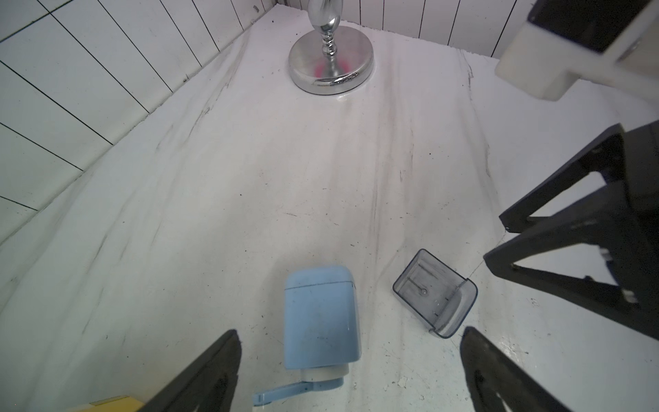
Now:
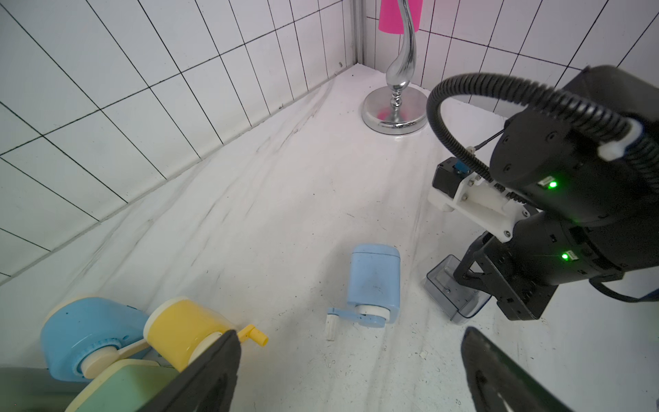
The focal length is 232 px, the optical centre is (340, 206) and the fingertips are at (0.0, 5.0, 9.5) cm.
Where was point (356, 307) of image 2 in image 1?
[299, 372]
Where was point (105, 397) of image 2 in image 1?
out of view
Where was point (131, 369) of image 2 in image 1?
out of view
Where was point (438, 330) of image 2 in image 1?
[416, 345]
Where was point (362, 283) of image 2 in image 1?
[301, 336]
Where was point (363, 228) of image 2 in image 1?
[309, 229]
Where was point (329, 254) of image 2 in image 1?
[270, 274]
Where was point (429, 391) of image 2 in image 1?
out of view
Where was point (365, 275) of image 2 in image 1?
[305, 322]
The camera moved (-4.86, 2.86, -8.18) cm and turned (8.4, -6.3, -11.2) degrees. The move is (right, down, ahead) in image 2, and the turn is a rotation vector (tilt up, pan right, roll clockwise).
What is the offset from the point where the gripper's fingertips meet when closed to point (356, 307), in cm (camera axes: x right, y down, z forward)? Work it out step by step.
In image 1: (299, 372)
Lens distortion: small
With the camera's turn undone = (299, 372) rotated by (-8.4, 6.3, 11.2) degrees = (283, 415)
Parallax in y = 415 − 307 = 108 px
Pixels from centre = 415 − 206 = 209 px
Depth = (focal length × move down − pixels from centre × move ahead) ÷ parallax = (232 × 2.86 − 209 × (-8.18)) ÷ 108 = (663.52 − (-1709.62)) ÷ 108 = 2373.14 ÷ 108 = 22.0 cm
Right of the camera ≈ 1.5 cm
Down from the camera ≈ 8.8 cm
From the fingertips = (right, down, depth) − fingertips = (1.5, 8.8, 22.0) − (0.0, 5.0, 9.5) = (1.5, 3.8, 12.5) cm
Is that point where the fingertips would close? no
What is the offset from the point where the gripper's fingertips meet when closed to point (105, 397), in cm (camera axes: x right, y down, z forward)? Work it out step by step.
In image 1: out of view, so can't triangulate
Depth by eye ≈ 18.9 cm
Right of the camera ≈ -19.2 cm
Down from the camera ≈ 14.5 cm
From the fingertips = (right, down, depth) − fingertips = (-19.2, 14.5, 18.9) − (0.0, 5.0, 9.5) = (-19.2, 9.5, 9.4) cm
Is that point where the fingertips would close? no
